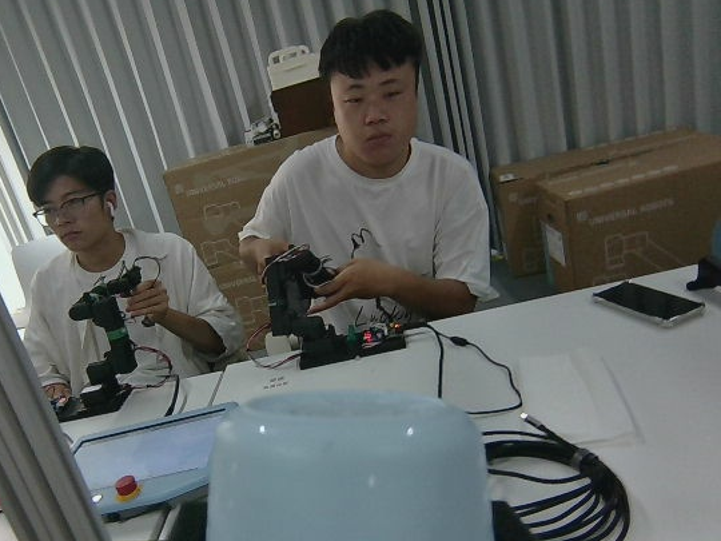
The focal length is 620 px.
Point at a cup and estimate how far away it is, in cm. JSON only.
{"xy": [351, 518], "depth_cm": 10.8}
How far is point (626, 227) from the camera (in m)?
2.46
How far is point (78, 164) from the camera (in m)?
1.40
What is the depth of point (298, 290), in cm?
121.0
